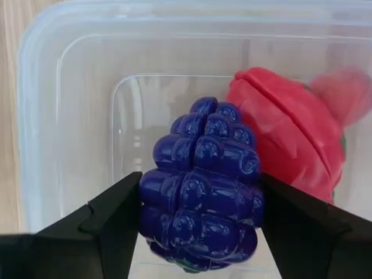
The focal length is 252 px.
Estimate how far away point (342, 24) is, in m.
0.138
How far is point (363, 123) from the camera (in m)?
0.145
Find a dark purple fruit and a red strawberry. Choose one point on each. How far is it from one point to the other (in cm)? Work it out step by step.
Dark purple fruit: pixel (203, 186), depth ≈ 8.4 cm
Red strawberry: pixel (292, 131), depth ≈ 10.4 cm
Offset across the image ≈ 4.3 cm
Depth offset = 10.4 - 8.4 = 2.0 cm
Total distance = sqrt(offset across the image^2 + depth offset^2) = sqrt(4.3^2 + 2.0^2) = 4.7 cm
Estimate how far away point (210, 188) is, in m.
0.085
